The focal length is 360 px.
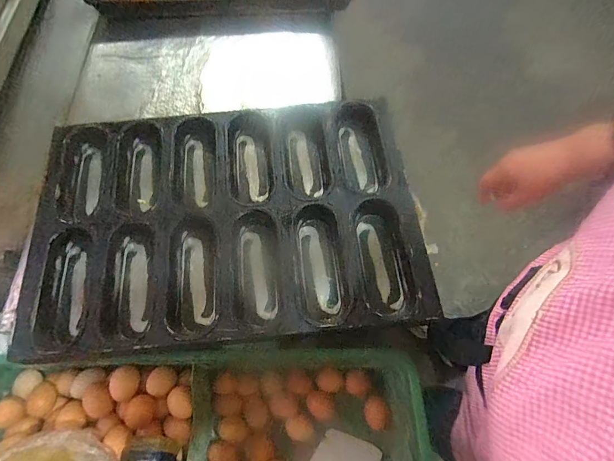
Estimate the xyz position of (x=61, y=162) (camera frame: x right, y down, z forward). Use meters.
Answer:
(-0.414, -0.114, 0.584)

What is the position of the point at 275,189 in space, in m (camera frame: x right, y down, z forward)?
(-0.052, -0.066, 0.579)

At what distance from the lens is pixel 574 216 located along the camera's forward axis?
1228mm

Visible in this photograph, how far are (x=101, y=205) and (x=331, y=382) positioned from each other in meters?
0.495

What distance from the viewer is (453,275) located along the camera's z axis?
4.283 ft

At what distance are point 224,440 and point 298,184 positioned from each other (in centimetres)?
45.0

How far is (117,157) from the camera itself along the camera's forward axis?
0.613 m

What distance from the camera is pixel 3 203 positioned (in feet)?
2.191

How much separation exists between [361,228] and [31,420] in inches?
23.95

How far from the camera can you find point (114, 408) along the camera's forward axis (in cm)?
55.0

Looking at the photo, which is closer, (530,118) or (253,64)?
(253,64)

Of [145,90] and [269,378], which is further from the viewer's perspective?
[145,90]

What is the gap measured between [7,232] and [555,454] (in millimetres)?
818

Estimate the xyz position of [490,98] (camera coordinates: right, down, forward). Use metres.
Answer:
(0.924, -0.666, 1.880)

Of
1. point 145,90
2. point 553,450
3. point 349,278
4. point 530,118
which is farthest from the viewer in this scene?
point 530,118

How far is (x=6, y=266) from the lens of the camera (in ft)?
1.983

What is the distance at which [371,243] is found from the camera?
58.3 cm

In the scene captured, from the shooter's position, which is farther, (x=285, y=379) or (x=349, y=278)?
(x=285, y=379)

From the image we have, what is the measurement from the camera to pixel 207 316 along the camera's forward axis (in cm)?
53.2

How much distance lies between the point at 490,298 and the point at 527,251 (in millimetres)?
215

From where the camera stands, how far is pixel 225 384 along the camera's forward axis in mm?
644

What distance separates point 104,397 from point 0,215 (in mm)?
406

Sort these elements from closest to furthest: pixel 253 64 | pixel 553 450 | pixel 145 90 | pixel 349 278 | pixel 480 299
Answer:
pixel 553 450 < pixel 349 278 < pixel 145 90 < pixel 253 64 < pixel 480 299
